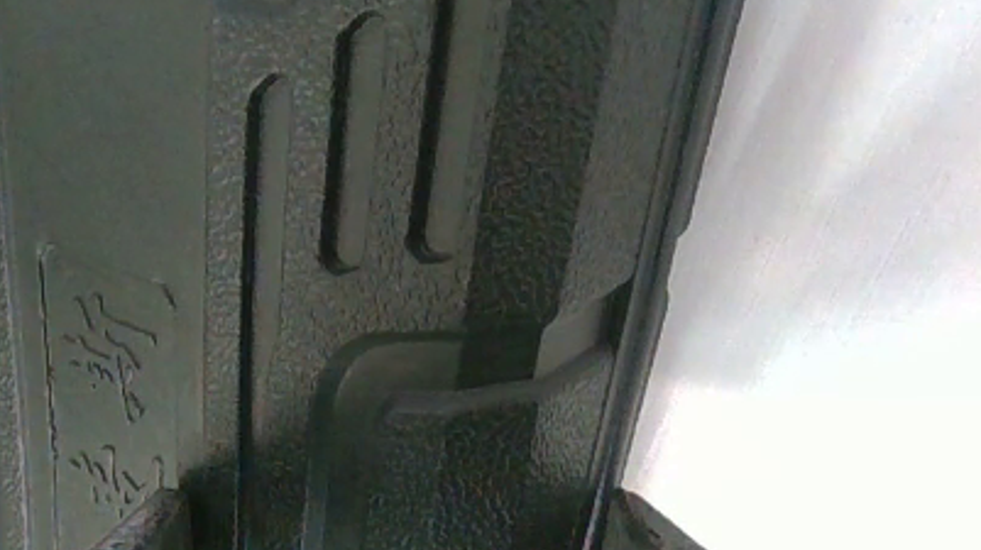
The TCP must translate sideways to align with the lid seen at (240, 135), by 0.019 m to the left.
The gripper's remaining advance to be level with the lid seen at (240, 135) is 0.015 m.
